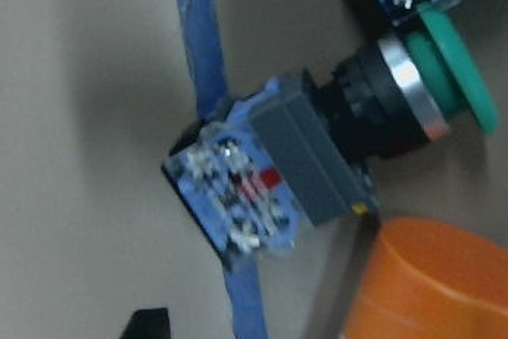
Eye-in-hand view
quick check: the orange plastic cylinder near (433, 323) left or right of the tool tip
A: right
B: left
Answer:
A
